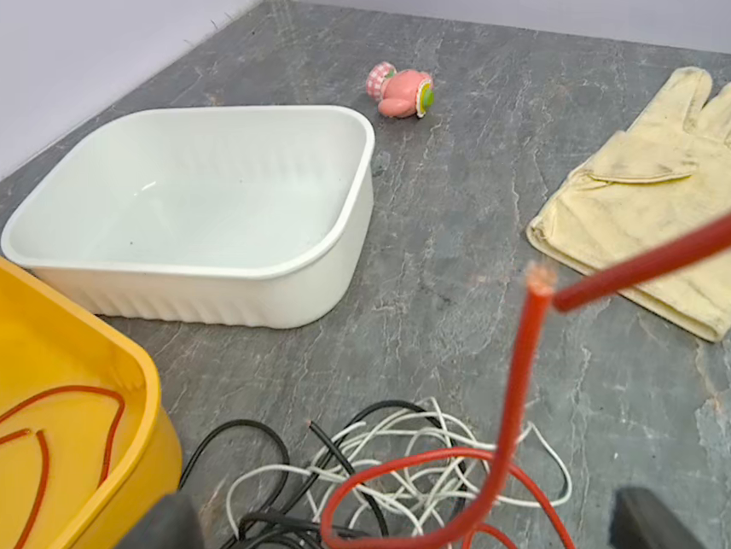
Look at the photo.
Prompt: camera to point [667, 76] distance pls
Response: Estimated at 490 millimetres.

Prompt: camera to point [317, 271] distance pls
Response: Estimated at 345 millimetres.

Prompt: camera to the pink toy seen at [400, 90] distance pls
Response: Estimated at 493 millimetres.

